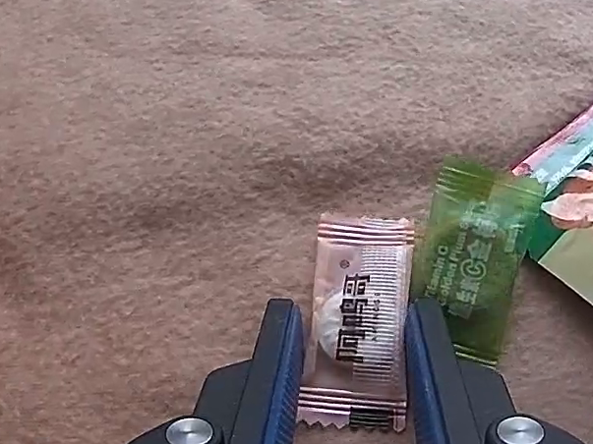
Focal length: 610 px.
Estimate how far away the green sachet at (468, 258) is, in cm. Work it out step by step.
Actual size ≈ 2.4 cm
Edge pixels: (416, 245), (519, 272)
Size in pixels = sqrt((519 - 416)^2 + (272 - 245)^2) = 106 px
Distance from the camera = focal length * actual size / size in pixels = 610 * 2.4 / 106 = 13.8 cm
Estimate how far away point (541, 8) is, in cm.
19.0
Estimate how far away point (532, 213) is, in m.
0.14
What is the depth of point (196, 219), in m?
0.14
